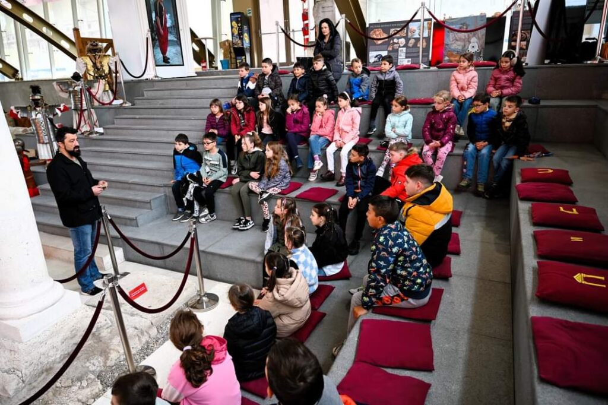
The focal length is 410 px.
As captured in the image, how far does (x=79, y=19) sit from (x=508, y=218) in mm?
16301

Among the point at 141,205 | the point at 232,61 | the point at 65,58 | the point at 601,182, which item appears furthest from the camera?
the point at 65,58

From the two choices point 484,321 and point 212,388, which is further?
point 484,321

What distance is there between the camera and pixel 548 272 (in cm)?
256

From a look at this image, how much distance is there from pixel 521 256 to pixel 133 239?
4.89 metres

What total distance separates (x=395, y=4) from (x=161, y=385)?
43.3 feet

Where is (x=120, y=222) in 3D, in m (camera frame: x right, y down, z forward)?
(-2.81, 0.31, 6.27)

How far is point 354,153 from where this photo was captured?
495cm

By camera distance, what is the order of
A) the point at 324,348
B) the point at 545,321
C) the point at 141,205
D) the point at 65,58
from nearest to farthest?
the point at 545,321
the point at 324,348
the point at 141,205
the point at 65,58

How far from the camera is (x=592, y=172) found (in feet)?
15.6

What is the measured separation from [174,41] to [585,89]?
903cm

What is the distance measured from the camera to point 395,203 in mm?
2926

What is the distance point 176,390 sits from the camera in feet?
8.41

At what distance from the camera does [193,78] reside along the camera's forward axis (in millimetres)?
9859

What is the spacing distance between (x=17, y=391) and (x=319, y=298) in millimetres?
2748

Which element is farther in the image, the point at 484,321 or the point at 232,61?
the point at 232,61

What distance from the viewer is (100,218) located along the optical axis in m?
4.70

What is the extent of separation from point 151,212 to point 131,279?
141cm

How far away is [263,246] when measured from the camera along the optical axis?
520 cm

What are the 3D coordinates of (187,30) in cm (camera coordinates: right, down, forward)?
(-302, -448, 1063)

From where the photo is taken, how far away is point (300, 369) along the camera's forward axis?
155 centimetres

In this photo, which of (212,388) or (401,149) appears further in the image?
(401,149)

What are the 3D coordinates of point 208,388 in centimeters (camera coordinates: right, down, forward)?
(-59, 114, 251)
